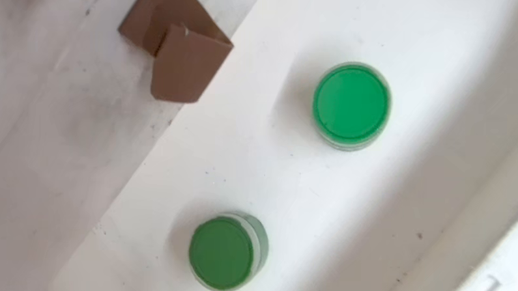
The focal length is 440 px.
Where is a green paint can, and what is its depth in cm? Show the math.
Pixel: (230, 238)
Edges: (212, 218), (244, 282)
Apparent size = √((244 - 212)² + (282 - 218)²) = 72 px
Real size ≈ 3.2 cm
Distance = focal length · real size / apparent size = 440 · 3.2 / 72 = 19.6 cm
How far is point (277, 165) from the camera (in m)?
0.234
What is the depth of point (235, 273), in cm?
20.7
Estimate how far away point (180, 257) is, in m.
0.250
